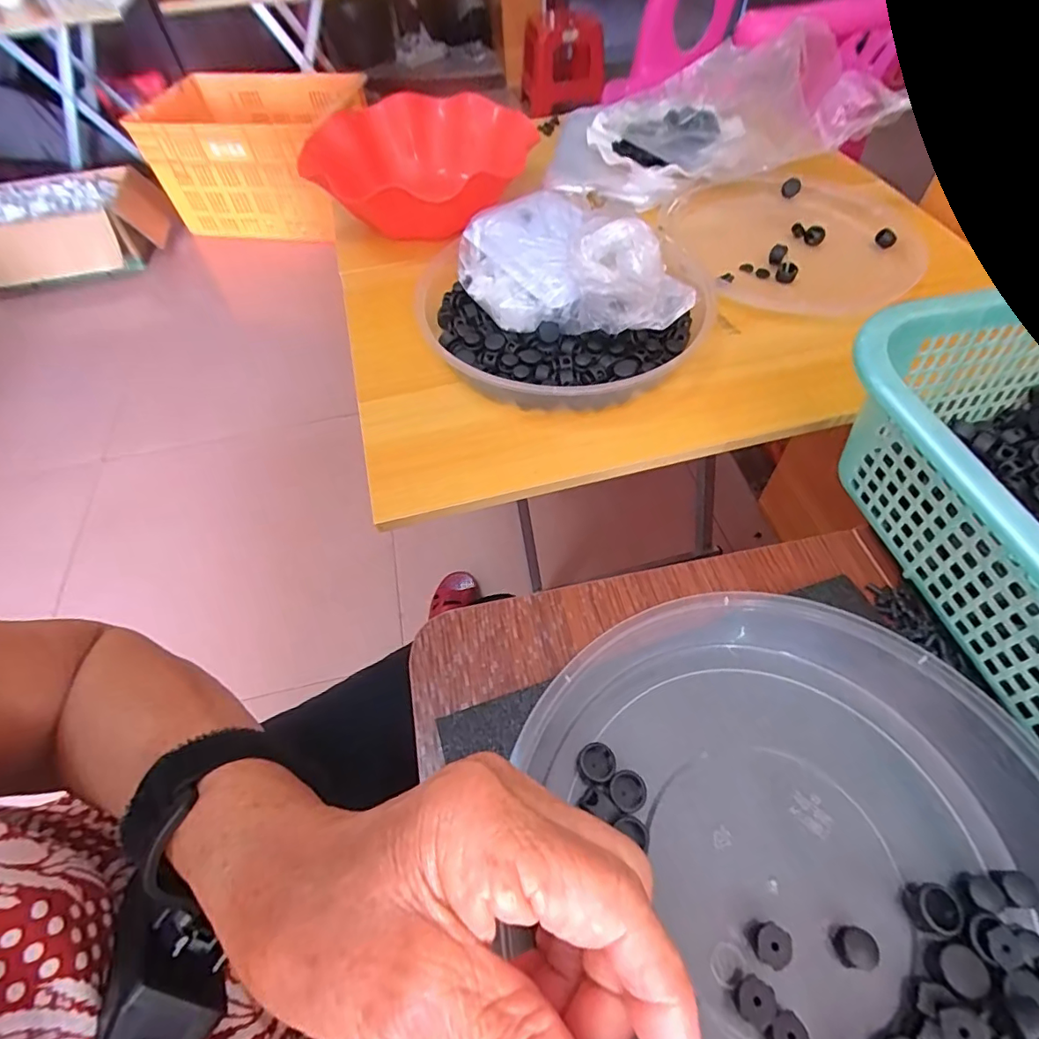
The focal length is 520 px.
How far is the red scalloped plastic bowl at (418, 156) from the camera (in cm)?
57.4
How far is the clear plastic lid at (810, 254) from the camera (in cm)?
50.6
